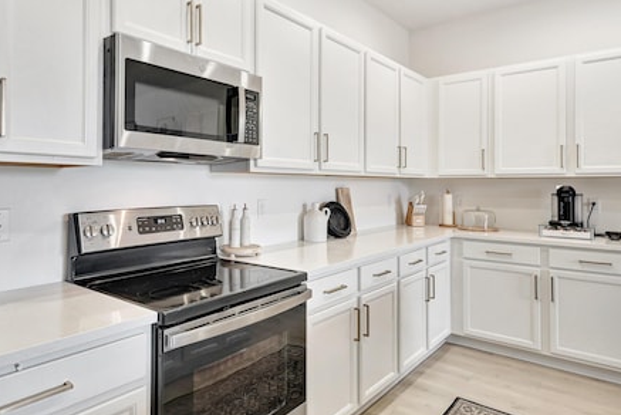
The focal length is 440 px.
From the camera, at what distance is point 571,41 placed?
11.9 ft

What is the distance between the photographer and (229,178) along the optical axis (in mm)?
2364

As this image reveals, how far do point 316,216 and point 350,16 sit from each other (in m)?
1.74

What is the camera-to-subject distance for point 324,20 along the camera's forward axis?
10.5 feet

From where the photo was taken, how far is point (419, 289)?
122 inches

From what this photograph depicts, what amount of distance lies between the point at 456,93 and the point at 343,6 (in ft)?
4.06

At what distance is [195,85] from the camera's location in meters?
1.74

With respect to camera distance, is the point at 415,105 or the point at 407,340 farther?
the point at 415,105

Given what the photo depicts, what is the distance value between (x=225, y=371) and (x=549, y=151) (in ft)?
9.84

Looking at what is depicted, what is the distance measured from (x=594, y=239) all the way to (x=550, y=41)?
162 cm

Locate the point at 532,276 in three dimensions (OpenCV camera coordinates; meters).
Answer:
(1.58, 0.49, 3.34)

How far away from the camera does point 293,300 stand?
71.8 inches

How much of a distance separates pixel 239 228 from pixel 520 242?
7.10 feet

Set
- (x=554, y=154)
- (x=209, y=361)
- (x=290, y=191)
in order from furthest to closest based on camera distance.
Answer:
(x=554, y=154) → (x=290, y=191) → (x=209, y=361)

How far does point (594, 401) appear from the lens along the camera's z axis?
2913mm

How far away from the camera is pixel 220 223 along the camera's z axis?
2.23 meters

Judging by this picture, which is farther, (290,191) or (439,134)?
(439,134)

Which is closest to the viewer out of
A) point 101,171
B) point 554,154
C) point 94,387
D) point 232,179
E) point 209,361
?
point 94,387

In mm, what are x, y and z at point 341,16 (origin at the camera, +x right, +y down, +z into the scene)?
(236, -1501, 3383)

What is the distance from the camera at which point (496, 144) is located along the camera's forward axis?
3.65 metres

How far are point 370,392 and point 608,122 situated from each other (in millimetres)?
2503

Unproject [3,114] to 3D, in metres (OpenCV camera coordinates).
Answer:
(-0.91, -0.28, 1.20)

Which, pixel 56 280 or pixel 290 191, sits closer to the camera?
pixel 56 280
